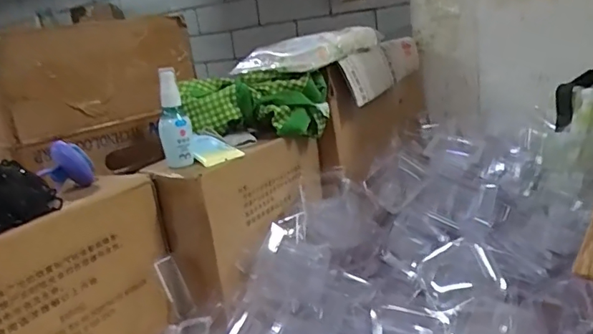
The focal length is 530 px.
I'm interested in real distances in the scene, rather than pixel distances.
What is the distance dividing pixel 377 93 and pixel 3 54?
0.56 metres

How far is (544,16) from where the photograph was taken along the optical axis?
3.067 feet

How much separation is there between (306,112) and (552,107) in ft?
1.53

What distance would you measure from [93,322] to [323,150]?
0.42 metres

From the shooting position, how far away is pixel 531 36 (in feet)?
3.13

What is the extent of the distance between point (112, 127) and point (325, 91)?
1.095ft

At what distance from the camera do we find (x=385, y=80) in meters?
0.90

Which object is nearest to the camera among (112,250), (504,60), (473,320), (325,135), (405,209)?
(112,250)

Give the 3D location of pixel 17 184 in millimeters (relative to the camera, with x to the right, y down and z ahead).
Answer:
(-268, 17, 508)

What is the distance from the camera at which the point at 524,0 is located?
94.0 centimetres

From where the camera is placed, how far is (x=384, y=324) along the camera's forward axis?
586 mm

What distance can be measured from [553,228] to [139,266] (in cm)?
53.4

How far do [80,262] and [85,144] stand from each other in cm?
28.9

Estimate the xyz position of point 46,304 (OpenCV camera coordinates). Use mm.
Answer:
(-242, 133, 513)

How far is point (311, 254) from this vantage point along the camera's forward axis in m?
0.66

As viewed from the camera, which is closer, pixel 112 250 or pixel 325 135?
pixel 112 250

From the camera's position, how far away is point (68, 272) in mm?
536

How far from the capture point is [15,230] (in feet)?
1.63

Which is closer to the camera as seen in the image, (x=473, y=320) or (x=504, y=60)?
(x=473, y=320)

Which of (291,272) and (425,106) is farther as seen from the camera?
(425,106)

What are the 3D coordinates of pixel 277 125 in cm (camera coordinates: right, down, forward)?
(-2.7, -5.8, 74.8)

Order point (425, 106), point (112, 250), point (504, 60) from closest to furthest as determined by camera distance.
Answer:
1. point (112, 250)
2. point (504, 60)
3. point (425, 106)

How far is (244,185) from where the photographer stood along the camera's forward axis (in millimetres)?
687
